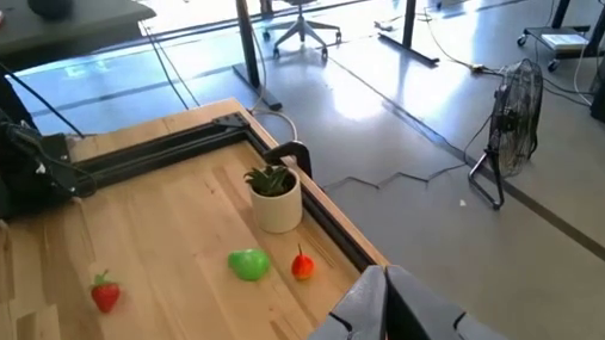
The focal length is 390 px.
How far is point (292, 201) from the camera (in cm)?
56.9
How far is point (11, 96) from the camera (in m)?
0.815
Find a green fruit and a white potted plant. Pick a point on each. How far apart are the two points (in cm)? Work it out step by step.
Green fruit: at (247, 260), depth ≈ 53.5 cm
White potted plant: at (275, 181), depth ≈ 56.7 cm
Offset in the image plane ≈ 11.6 cm
Depth offset = 56.7 − 53.5 = 3.2 cm
Total distance = √(offset in the image plane² + depth offset²) = √(11.6² + 3.2²) = 12.0 cm
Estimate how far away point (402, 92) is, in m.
2.811
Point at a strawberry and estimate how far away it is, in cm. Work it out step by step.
Position in the image: (104, 291)
Edges: (95, 275), (112, 304)
Size in the image = √((112 − 95)² + (304 − 275)²) = 34 px
Physical size ≈ 4.5 cm
Depth = focal length × physical size / size in the image = 390 × 4.5 / 34 = 51.6 cm
